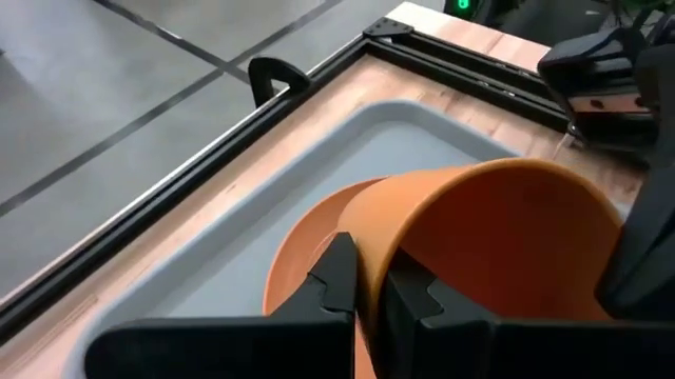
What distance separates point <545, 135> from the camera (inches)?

I'd say 16.2 in.

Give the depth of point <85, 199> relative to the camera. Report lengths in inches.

Estimated at 53.3 in.

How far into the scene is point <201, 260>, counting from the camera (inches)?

Depth: 12.7 in.

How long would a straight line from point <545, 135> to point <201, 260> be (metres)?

Somewhere around 0.414 m.

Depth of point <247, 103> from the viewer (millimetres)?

Roughly 1659 mm.

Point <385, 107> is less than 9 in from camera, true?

No.

